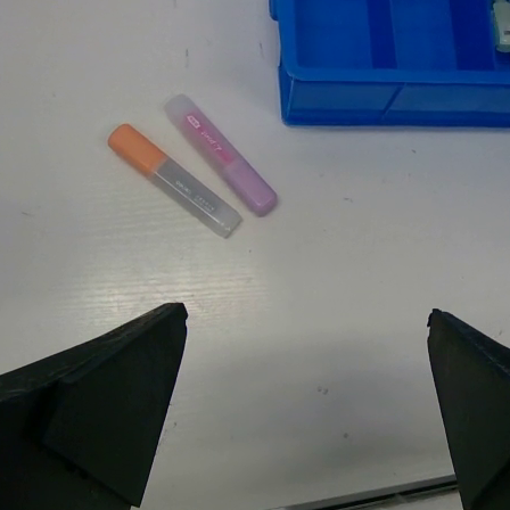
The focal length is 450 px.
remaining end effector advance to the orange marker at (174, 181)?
Approximately 18.9 centimeters.
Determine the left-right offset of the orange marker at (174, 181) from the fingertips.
From here, 11.0 centimeters to the left.
